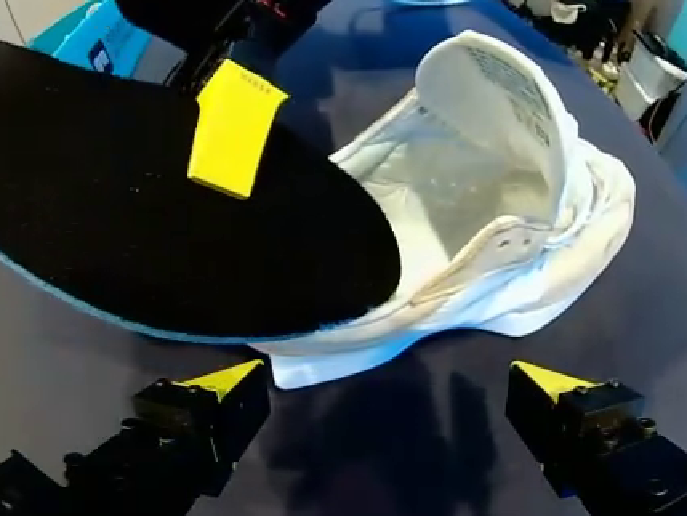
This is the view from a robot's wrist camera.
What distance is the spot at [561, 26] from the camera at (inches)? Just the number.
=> 53.4
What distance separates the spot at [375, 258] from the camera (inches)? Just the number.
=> 4.8
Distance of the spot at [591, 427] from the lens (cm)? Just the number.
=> 5.7
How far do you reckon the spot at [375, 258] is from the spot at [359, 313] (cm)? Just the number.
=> 2.3
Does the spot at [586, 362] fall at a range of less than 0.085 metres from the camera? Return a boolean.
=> False
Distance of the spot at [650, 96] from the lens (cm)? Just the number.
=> 108.0
